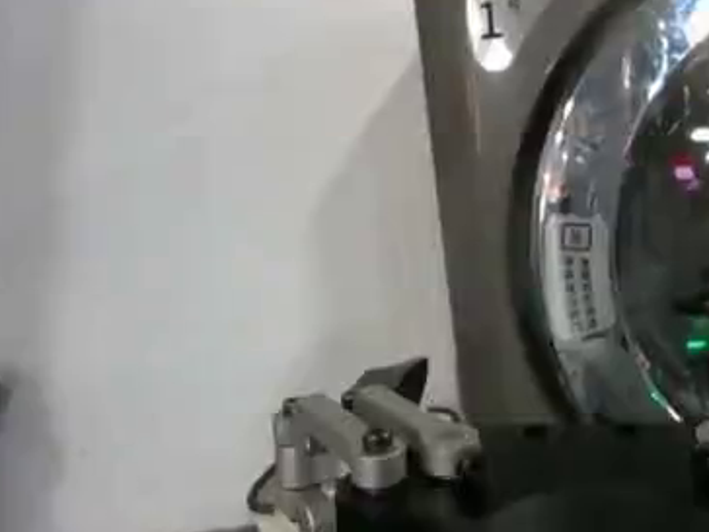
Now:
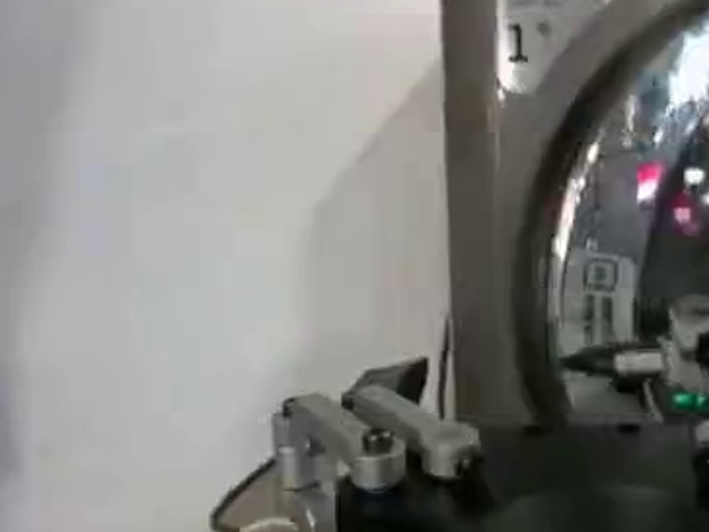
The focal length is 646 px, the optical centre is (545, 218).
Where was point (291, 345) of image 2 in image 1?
[308, 331]
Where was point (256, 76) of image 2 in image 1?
[247, 70]
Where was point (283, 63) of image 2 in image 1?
[272, 54]
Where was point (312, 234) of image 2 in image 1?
[318, 221]
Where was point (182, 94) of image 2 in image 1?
[176, 94]
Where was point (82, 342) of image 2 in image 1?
[108, 343]
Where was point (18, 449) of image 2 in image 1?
[60, 449]
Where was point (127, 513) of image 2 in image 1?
[169, 501]
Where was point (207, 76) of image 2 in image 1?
[199, 74]
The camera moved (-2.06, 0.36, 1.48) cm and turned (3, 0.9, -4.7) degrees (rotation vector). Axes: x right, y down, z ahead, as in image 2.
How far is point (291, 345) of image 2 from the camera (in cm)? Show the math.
Match in image 1: (308, 331)
Lens distortion: small
With the camera's turn undone = (308, 331) rotated by (-3, -0.9, 4.7) degrees = (284, 346)
Parallax in x = 284 − 291 = -7 px, too small to triangulate
Depth ≈ 136.1 cm
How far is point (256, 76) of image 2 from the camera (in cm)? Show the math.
Match in image 1: (247, 70)
Lens distortion: small
With the camera's turn undone = (247, 70) rotated by (-3, -0.9, 4.7) degrees = (250, 80)
Parallax in x = 250 − 256 = -6 px, too small to triangulate
Depth ≈ 138.1 cm
